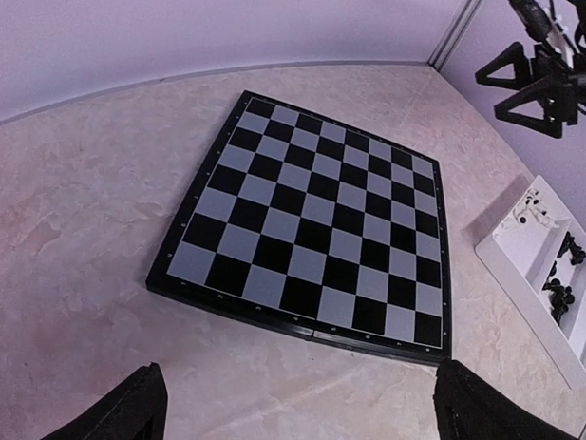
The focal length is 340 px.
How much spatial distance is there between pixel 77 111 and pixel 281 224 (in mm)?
295

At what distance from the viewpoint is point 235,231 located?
11.61 inches

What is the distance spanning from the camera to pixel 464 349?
0.996 ft

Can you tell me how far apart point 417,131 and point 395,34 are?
26.4 centimetres

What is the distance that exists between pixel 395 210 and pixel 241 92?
256 millimetres

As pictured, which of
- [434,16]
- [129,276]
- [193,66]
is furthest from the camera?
[434,16]

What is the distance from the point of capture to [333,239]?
1.043ft

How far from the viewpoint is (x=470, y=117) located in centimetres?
59.3

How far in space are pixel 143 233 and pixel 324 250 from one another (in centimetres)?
16.8

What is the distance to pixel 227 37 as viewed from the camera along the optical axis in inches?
17.49

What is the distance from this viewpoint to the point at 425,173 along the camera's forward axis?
16.31 inches

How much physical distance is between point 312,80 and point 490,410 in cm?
50.8

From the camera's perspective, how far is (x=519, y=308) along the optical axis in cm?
34.6

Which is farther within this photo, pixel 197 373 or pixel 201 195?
pixel 201 195

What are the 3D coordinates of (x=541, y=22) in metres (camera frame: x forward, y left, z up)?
(0.228, -0.248, 0.198)

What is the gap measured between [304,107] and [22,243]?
1.257 feet

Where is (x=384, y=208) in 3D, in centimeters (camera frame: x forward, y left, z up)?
(35.9, -10.0, 1.2)

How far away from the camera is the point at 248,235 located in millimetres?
297

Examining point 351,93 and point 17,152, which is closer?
point 17,152

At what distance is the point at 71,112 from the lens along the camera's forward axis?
34.2 centimetres

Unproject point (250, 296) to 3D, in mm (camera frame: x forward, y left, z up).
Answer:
(266, 35, -62)

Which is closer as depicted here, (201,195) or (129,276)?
(129,276)

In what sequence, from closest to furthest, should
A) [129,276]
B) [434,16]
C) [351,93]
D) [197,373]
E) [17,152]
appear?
[197,373]
[129,276]
[17,152]
[351,93]
[434,16]
